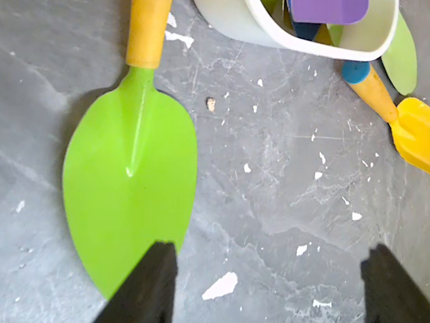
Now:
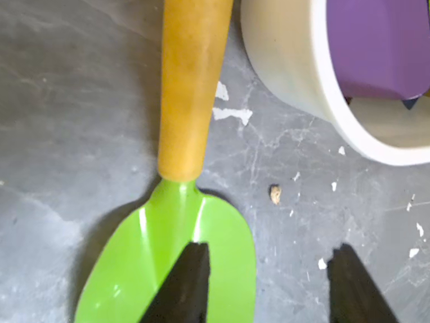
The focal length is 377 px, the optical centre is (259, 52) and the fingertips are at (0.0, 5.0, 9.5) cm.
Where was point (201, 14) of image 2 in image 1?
out of view
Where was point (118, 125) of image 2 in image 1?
[97, 29]
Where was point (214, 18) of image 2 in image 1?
out of view
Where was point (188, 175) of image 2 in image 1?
[149, 62]
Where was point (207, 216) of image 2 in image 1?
[159, 105]
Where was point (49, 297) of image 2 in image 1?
[44, 148]
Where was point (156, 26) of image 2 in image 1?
out of view
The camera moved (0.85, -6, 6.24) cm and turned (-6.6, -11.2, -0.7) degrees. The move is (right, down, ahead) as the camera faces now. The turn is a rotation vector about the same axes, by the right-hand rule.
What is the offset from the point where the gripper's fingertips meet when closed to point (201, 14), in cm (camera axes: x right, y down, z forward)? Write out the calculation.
Same point in image 1: out of view, so can't triangulate
Depth by eye ≈ 12.5 cm
Right of the camera = (x - centre x) · depth / focal length = (201 - 259) · 12.5 / 377 = -1.9 cm
Down from the camera = (y - centre y) · depth / focal length = (14 - 52) · 12.5 / 377 = -1.3 cm
From the fingertips = (right, down, depth) - fingertips = (-1.9, -1.3, 12.5) - (0.0, 5.0, 9.5) = (-1.9, -6.3, 3.0) cm
Between the fingers? no
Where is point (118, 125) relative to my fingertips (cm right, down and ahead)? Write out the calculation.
Same point in image 1: (97, 29)
Lens distortion: small
Corrected for the turn = (97, 29) rotated by (6.6, 11.2, 0.7) degrees = (178, -14)
Disparity in y = -14 - 125 = -139 px
Pixels from centre = -14 - 52 = -66 px
Depth = (focal length · move down - pixels from centre · move ahead) / disparity = (377 · (-6) - (-66) · 6.24) / (-139) = (-2262 - (-411.84)) / (-139) = -1850.16 / (-139) = 13.3 cm
Right of the camera ≈ -5.0 cm
Down from the camera ≈ 2.4 cm
From the fingertips = (right, down, depth) - fingertips = (-5.0, 2.4, 13.3) - (0.0, 5.0, 9.5) = (-5.0, -2.6, 3.8) cm
Between the fingers? no
